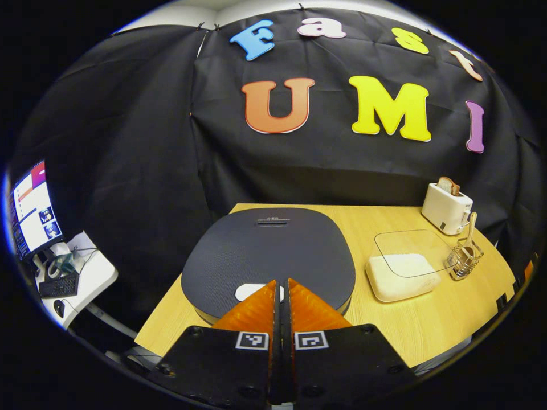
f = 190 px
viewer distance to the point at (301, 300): 0.108 m
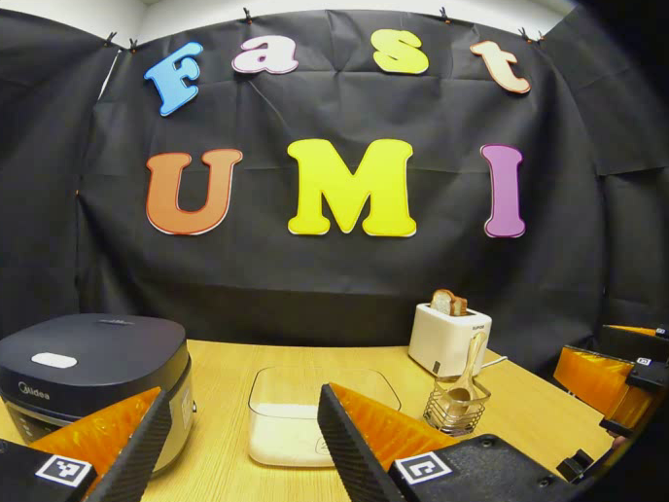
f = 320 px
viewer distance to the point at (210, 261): 0.777 m
